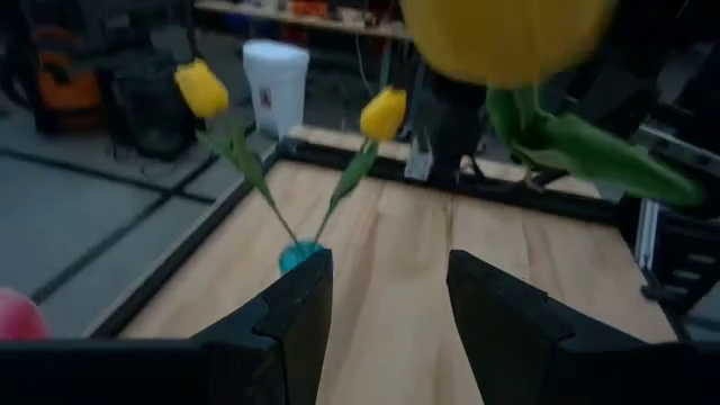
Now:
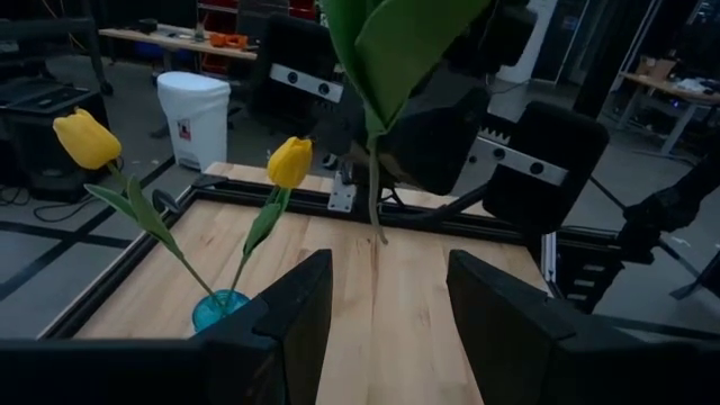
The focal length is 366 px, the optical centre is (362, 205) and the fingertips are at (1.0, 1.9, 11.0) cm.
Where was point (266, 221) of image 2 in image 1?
[354, 172]
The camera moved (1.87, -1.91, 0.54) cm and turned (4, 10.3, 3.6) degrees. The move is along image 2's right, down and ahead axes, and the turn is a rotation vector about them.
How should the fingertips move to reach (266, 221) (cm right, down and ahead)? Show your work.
In image 1: (354, 172)
Lens distortion: small
Without the rotation = (354, 172) rotated by (-4, -10.3, -3.6) degrees = (286, 200)
Shift in y = 200 - 221 = -21 px
Pixels from centre = 200 - 205 = -5 px
Depth = (focal length * move down - pixels from centre * move ahead) / shift = (366 * (-1.91) - (-5) * 0.54) / (-21) = (-699.06 - (-2.7)) / (-21) = -696.36 / (-21) = 33.2 cm
Right of the camera = (x - centre x) * depth / focal length = (266 - 362) * 33.2 / 366 = -8.7 cm
Down from the camera = (y - centre y) * depth / focal length = (221 - 205) * 33.2 / 366 = 1.5 cm
From the fingertips = (right, down, depth) - fingertips = (-8.7, 1.5, 33.2) - (1.0, 1.9, 11.0) = (-9.7, -0.4, 22.2) cm
If I closed now, would that point be between the fingertips? no
